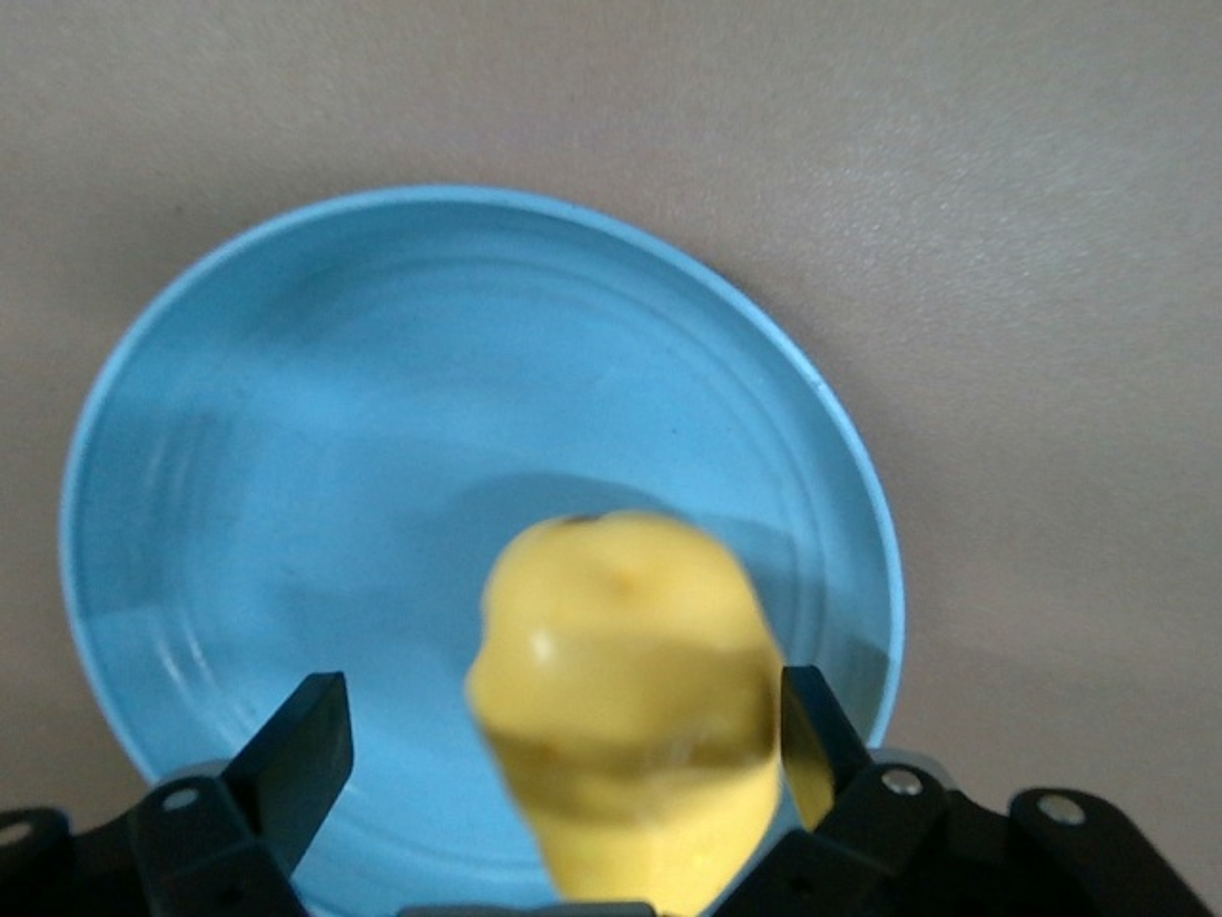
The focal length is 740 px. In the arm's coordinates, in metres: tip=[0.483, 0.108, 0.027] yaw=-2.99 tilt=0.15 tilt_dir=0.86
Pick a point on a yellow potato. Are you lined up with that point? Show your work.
Yellow potato: pixel (625, 677)
Where the gripper would land: (567, 730)
Error right in the picture ≈ 0.014 m
Error up in the picture ≈ 0.018 m
Picture right, in the arm's axes = (cos(yaw), sin(yaw)) = (cos(-2.99), sin(-2.99)) = (-0.989, -0.151)
Picture up, in the arm's axes = (-sin(yaw), cos(yaw)) = (0.151, -0.989)
Move = error right · picture right + error up · picture up = 0.014 · (-0.989, -0.151) + 0.018 · (0.151, -0.989) = (-0.011, -0.020) m
Target = tip + move = (0.483, 0.108) + (-0.011, -0.020) = (0.472, 0.088) m
Length of the move = √((-0.011)² + (-0.020)²) = 0.023 m
Lined up (within 0.02 m)? 0.023 ≥ 0.02, so no
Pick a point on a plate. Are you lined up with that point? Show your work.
Plate: pixel (396, 377)
Where the gripper would land: (567, 730)
Error right in the picture ≈ -0.044 m
Error up in the picture ≈ 0.077 m
Picture right, in the arm's axes = (cos(yaw), sin(yaw)) = (cos(-2.99), sin(-2.99)) = (-0.989, -0.151)
Picture up, in the arm's axes = (-sin(yaw), cos(yaw)) = (0.151, -0.989)
Move = error right · picture right + error up · picture up = -0.044 · (-0.989, -0.151) + 0.077 · (0.151, -0.989) = (0.055, -0.070) m
Target = tip + move = (0.483, 0.108) + (0.055, -0.070) = (0.538, 0.038) m
Length of the move = √(0.055² + (-0.070)²) = 0.089 m
Lined up (within 0.02 m)? 0.089 ≥ 0.02, so no
